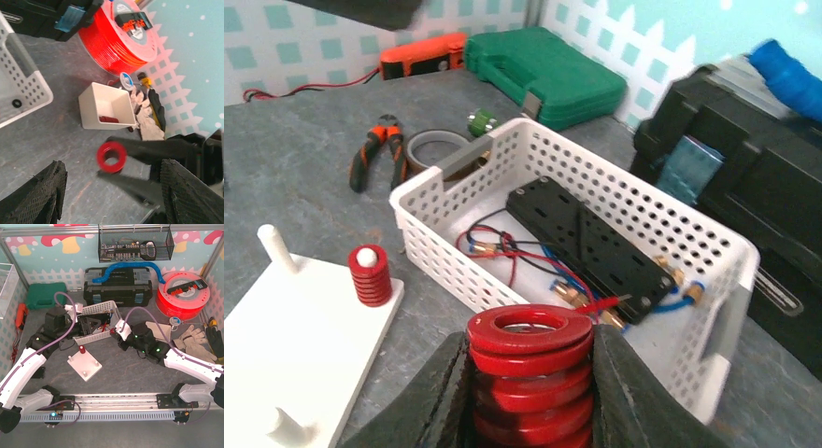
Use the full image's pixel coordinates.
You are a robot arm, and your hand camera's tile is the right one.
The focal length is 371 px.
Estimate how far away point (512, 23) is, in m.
0.732
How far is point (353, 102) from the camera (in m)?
0.547
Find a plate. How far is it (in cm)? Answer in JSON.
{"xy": [308, 345], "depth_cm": 29.5}
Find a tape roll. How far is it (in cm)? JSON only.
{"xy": [431, 150], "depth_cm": 50.1}
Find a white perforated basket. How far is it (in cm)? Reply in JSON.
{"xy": [448, 252], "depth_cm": 30.3}
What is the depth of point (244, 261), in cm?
35.0
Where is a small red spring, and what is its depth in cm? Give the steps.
Position in the image: (369, 276)
Endpoints: (353, 279), (389, 273)
Apparent size = sqrt((389 - 353)^2 + (279 - 273)^2) = 36 px
Actual size: about 2.8 cm
Distance = focal length * actual size / apparent size = 371 * 2.8 / 36 = 28.9 cm
